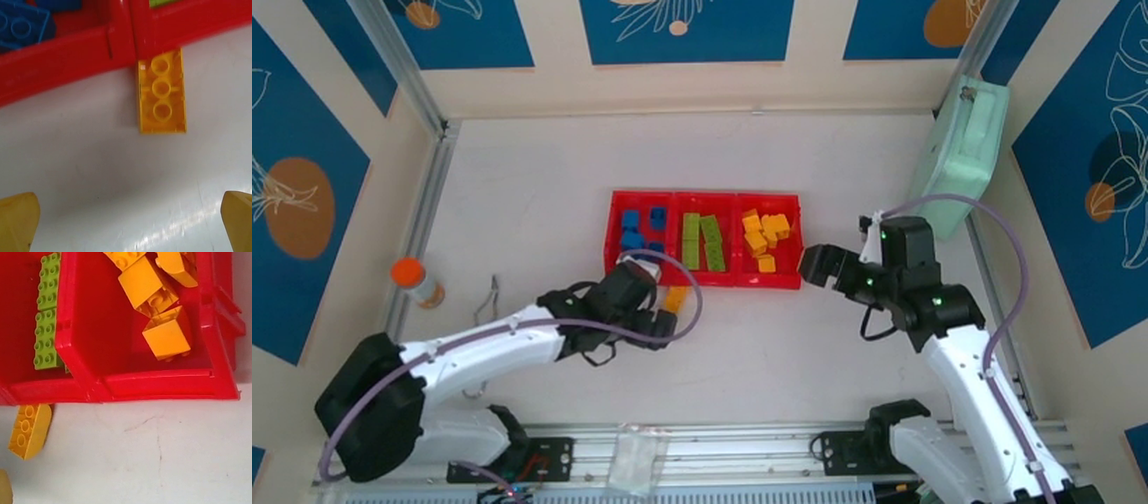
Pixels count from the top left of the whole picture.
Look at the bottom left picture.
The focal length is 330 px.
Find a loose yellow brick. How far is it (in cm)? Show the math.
Position in the image: (29, 429)
Opposite edges: (13, 425), (47, 434)
Span in the image = √((47 − 13)² + (434 − 425)²) = 35 px
Actual span ≈ 3.9 cm
Depth = focal length × actual span / span in the image = 330 × 3.9 / 35 = 36.8 cm
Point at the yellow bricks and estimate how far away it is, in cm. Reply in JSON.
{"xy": [159, 285], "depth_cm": 26.6}
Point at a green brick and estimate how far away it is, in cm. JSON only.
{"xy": [46, 314], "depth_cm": 34.6}
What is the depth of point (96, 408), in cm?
32.7
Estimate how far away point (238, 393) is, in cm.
22.9
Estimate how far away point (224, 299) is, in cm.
20.8
